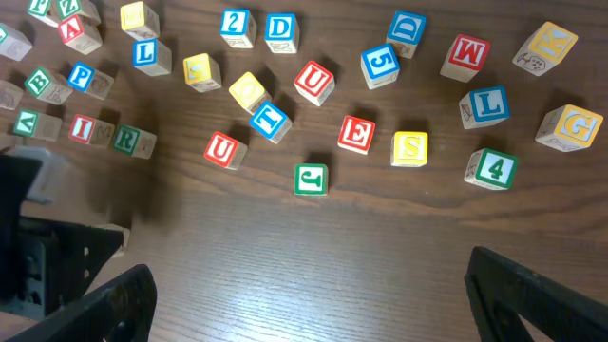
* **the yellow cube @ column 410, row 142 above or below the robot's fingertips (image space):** Above.
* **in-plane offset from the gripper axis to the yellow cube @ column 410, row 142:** 10.2 cm right and 2.5 cm down.
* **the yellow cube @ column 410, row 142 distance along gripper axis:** 20.2 cm.
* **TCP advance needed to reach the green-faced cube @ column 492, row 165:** 18.0 cm.
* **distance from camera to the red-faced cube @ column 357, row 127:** 29.8 cm.
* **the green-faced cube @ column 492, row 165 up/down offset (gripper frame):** 3.9 cm down.
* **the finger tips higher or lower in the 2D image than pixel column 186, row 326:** Higher.
